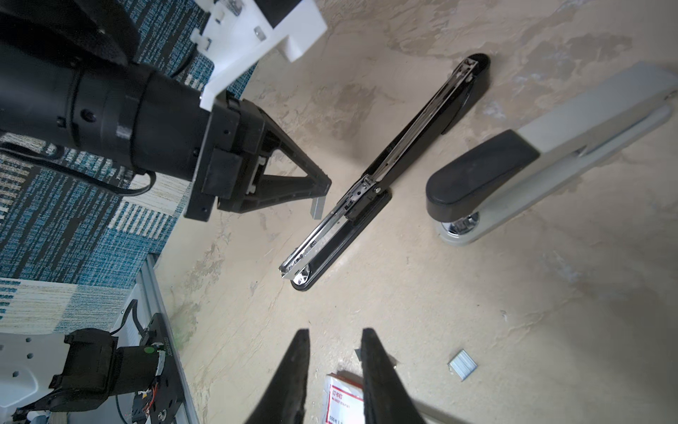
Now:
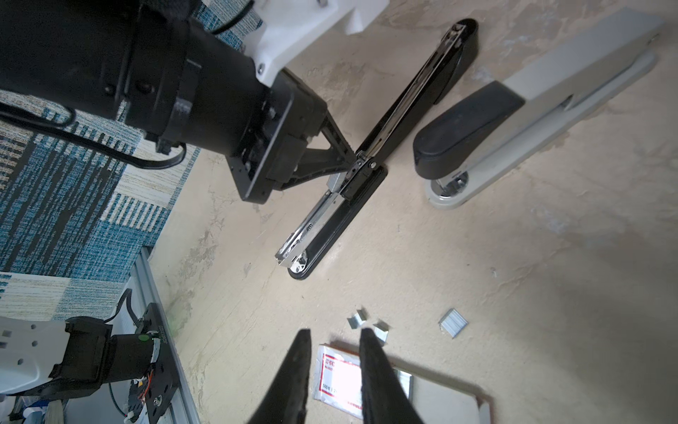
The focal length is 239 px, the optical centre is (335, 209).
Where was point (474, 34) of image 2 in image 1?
[485, 69]
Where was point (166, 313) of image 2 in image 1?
[171, 324]
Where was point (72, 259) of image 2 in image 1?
[79, 266]
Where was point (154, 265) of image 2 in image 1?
[160, 274]
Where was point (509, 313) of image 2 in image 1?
[519, 360]
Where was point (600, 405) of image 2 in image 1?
out of view
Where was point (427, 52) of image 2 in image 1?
[438, 81]
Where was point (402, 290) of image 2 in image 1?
[411, 325]
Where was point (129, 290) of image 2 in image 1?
[135, 301]
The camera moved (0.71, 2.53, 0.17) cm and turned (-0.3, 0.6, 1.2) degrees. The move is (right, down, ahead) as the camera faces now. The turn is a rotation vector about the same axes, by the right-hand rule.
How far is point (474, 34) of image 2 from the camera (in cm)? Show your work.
Same point in image 1: (485, 69)
Lens distortion: small, but non-square pixels can throw off triangulation
Estimated depth ≈ 20.7 cm
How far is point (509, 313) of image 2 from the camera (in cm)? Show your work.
Same point in image 1: (519, 360)
Lens distortion: small, but non-square pixels can throw off triangulation
Estimated depth ≈ 15.7 cm
